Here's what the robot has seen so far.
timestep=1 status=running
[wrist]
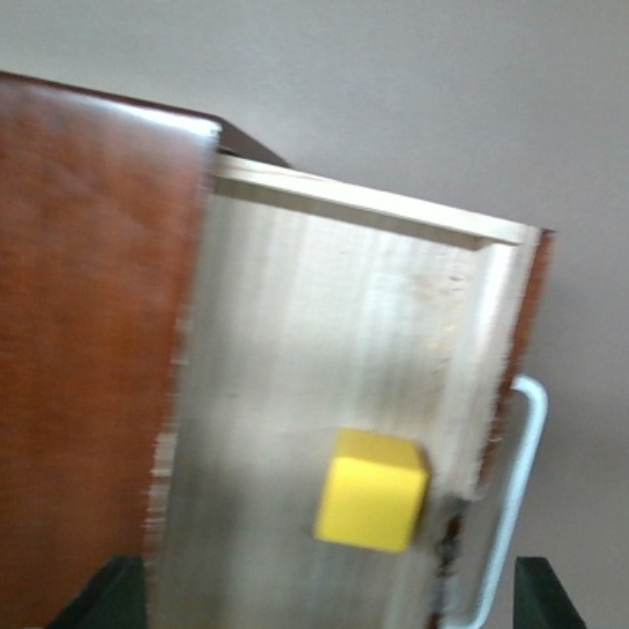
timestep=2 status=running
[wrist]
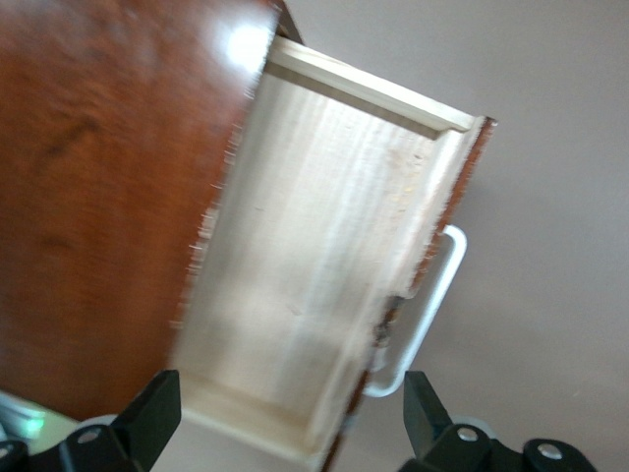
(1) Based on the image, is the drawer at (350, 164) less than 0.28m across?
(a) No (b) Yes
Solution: (b)
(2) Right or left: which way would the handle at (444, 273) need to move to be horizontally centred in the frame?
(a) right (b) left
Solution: (b)
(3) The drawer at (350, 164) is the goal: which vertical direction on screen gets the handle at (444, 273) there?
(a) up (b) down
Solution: (a)
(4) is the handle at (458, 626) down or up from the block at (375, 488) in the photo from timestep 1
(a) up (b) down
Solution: (b)
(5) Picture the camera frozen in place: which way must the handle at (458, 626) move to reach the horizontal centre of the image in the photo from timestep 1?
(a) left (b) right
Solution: (a)
